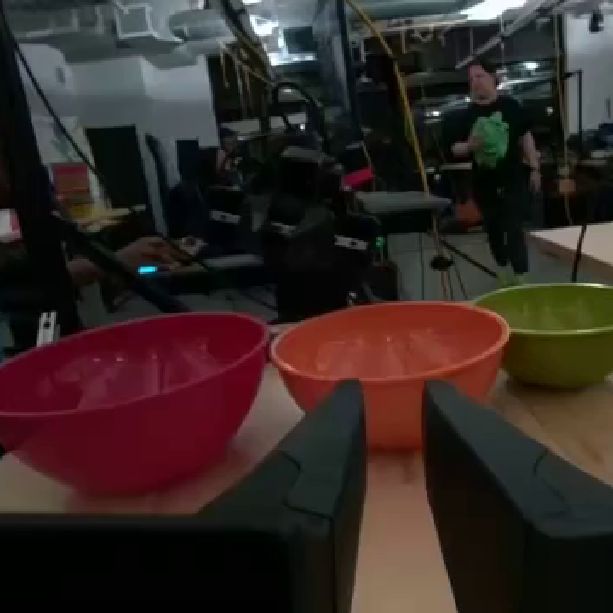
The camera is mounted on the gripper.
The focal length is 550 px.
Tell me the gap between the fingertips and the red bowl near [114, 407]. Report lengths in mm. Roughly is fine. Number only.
306
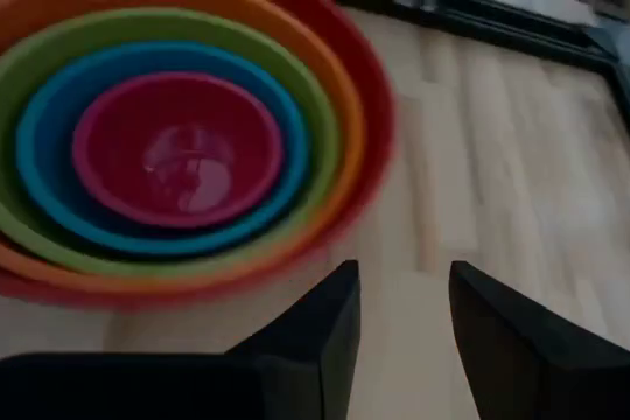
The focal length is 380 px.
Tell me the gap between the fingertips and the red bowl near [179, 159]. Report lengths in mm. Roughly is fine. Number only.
207
